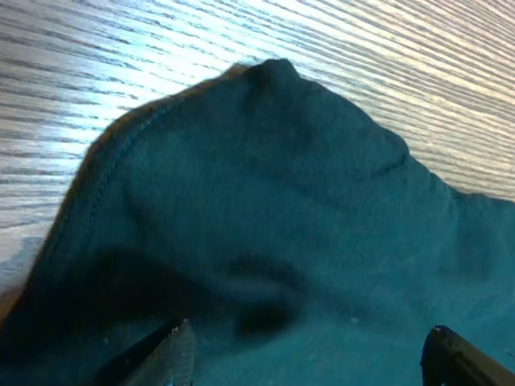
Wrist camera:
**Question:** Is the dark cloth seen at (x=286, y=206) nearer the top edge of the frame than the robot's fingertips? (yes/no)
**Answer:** yes

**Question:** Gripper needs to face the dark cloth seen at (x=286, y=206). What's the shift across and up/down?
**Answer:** left 0.4 in, up 0.4 in

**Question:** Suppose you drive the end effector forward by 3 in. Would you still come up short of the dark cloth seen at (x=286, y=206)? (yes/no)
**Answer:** no

